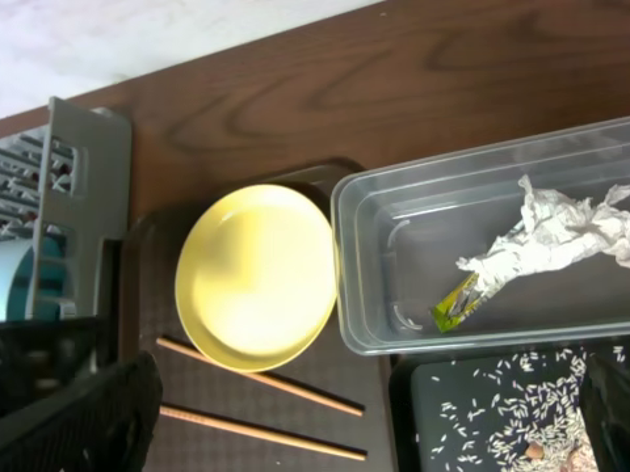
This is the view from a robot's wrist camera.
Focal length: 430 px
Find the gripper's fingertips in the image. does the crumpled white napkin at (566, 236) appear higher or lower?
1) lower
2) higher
2
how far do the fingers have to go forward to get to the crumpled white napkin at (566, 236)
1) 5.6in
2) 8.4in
2
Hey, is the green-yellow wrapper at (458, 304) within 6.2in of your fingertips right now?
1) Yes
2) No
2
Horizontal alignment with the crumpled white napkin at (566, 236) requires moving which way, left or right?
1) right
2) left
1
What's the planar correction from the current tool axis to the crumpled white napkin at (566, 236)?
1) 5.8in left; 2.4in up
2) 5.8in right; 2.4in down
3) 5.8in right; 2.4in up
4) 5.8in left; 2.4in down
2
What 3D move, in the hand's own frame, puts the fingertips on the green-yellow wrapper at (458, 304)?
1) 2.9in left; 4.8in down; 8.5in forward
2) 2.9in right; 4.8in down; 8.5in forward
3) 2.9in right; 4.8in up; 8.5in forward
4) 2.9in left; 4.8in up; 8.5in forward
2
